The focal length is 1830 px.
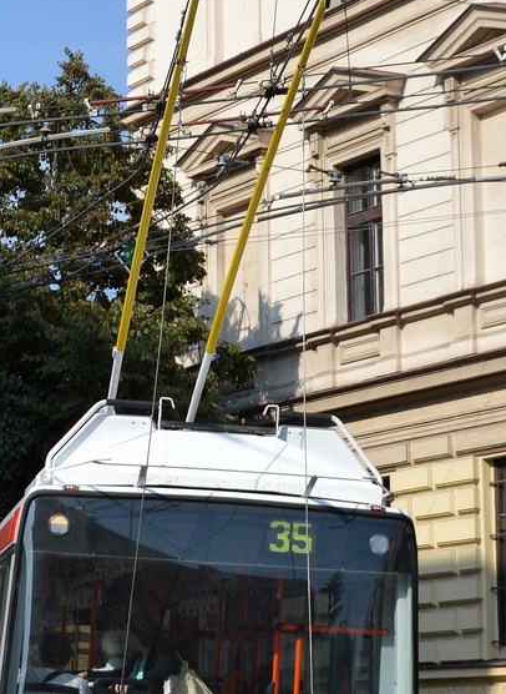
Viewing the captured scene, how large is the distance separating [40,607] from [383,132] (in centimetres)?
1530

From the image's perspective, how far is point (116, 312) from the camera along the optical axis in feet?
73.2

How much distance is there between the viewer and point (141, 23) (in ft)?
96.5

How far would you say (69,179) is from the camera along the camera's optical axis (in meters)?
23.6

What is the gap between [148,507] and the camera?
10116 mm

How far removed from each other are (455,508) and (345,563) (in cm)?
1247

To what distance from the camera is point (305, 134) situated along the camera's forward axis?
83.0 feet

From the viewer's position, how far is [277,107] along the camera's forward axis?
25.8 m

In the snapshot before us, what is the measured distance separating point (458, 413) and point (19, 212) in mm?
6075

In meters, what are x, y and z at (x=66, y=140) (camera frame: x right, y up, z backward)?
(-2.47, 2.73, -24.14)

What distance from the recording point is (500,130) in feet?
73.8

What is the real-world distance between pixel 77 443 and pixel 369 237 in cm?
1460

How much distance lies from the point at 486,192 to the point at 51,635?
1367 centimetres

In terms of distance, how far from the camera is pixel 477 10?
22.1 metres

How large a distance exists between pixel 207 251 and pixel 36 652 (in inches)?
704

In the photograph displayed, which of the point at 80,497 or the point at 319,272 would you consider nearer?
the point at 80,497

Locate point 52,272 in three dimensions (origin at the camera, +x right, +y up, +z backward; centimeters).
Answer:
(-250, 93, -2281)

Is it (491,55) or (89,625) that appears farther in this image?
(491,55)

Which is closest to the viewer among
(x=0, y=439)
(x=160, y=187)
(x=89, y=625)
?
(x=89, y=625)

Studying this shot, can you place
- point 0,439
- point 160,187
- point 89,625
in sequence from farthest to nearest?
1. point 160,187
2. point 0,439
3. point 89,625

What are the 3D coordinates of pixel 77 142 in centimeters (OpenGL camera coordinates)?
(-227, 264, -2363)

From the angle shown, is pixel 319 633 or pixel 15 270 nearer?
pixel 319 633

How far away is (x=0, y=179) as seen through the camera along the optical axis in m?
23.6
